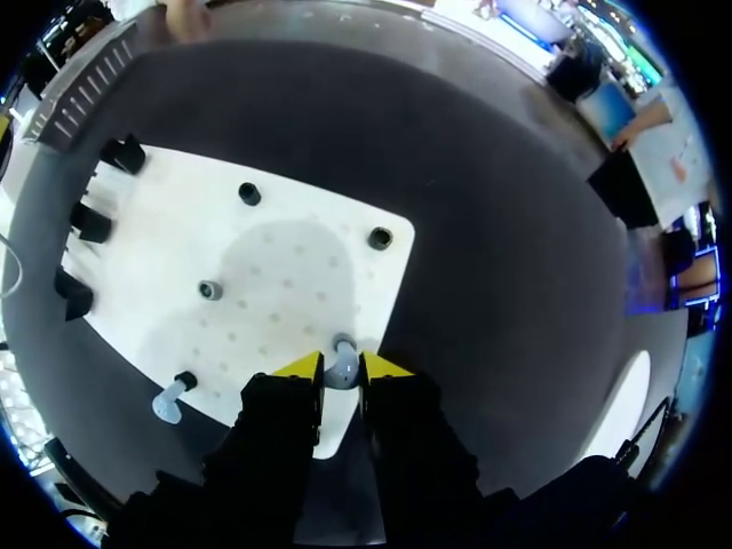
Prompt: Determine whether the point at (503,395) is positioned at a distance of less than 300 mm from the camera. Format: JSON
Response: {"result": true}

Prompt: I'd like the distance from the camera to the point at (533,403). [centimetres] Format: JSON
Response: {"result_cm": 13.9}

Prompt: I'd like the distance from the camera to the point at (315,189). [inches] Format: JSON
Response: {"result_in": 5.4}

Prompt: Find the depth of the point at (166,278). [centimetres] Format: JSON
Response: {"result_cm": 12.1}

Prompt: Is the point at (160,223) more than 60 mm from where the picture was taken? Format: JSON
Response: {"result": true}

